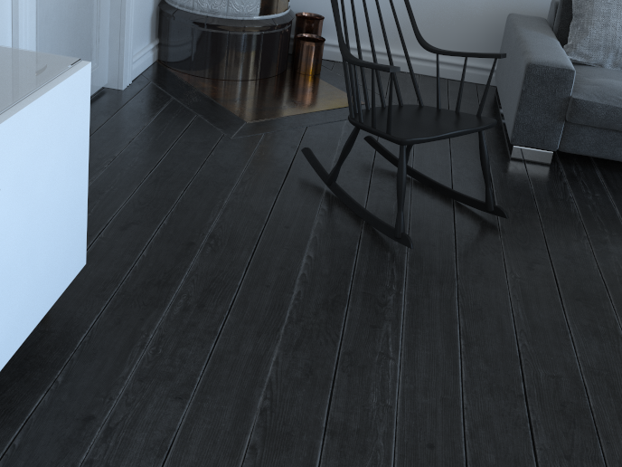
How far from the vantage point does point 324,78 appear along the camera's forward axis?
445cm

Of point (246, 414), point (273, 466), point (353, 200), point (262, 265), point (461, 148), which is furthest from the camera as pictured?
point (461, 148)

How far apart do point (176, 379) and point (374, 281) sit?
2.59ft

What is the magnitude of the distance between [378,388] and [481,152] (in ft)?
3.93

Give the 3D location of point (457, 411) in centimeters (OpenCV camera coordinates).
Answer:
(38, 46, 218)

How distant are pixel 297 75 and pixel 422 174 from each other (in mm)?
1367

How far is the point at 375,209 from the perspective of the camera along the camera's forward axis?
3.12 meters

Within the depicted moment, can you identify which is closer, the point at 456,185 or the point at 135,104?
the point at 456,185

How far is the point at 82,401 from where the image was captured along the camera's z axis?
2.05 m

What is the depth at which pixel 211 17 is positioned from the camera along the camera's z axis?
4.07 metres

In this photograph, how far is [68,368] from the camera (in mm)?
2144

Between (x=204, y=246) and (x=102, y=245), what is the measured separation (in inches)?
13.1

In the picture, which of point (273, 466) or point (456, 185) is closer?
point (273, 466)

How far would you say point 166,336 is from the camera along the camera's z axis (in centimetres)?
230

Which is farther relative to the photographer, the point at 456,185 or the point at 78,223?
the point at 456,185

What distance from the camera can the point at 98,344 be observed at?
2.24m

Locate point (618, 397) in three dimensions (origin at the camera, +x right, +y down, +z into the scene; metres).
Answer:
(0.86, 0.45, 2.30)

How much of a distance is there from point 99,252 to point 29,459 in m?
0.87

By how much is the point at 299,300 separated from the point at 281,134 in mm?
1311

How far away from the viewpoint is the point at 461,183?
3.42 m

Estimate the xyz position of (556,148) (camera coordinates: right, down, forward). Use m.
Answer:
(1.14, -0.39, 3.65)

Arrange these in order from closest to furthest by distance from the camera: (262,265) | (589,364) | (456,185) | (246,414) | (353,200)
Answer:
(246,414) → (589,364) → (262,265) → (353,200) → (456,185)

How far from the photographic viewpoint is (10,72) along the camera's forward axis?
968 centimetres
